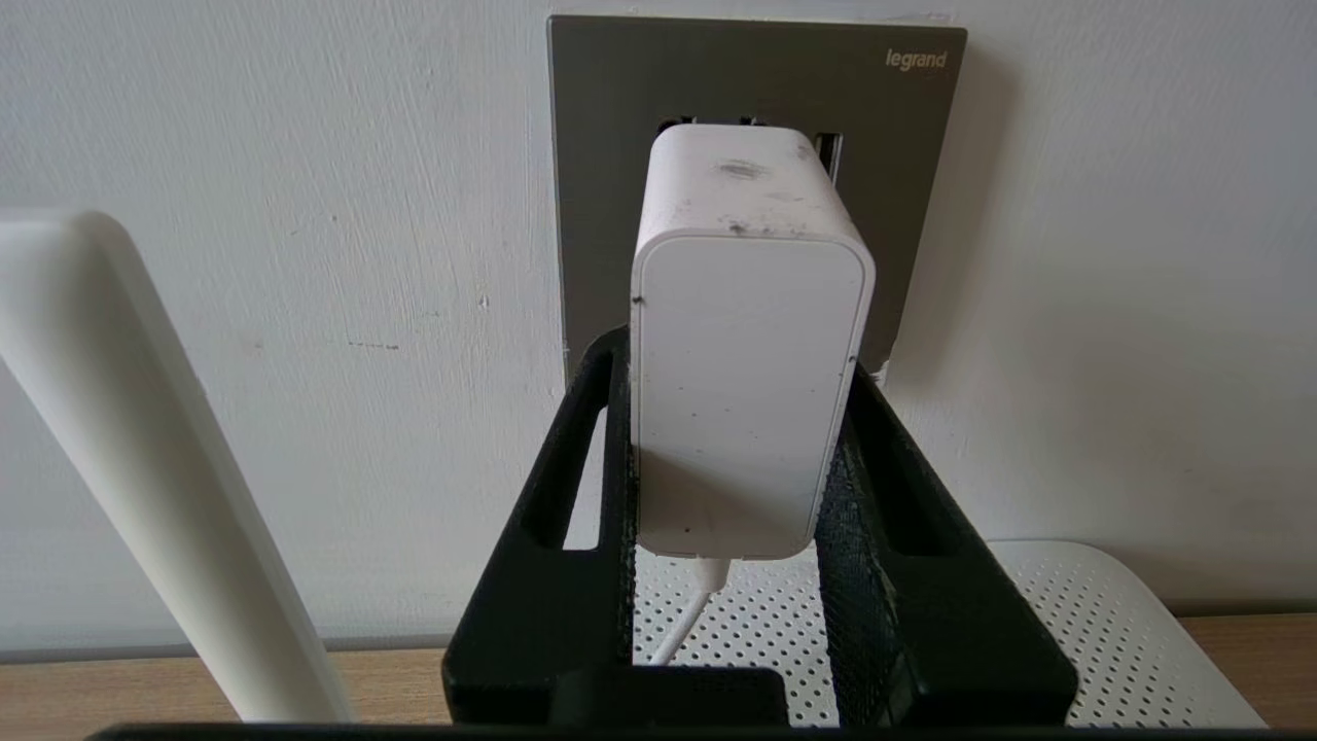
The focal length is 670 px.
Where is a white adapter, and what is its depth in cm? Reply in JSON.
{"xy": [752, 269], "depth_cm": 8.1}
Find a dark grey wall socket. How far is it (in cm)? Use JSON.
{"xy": [852, 83], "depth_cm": 14.4}
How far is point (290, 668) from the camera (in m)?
0.095
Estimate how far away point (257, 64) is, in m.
0.143
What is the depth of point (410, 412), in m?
0.192
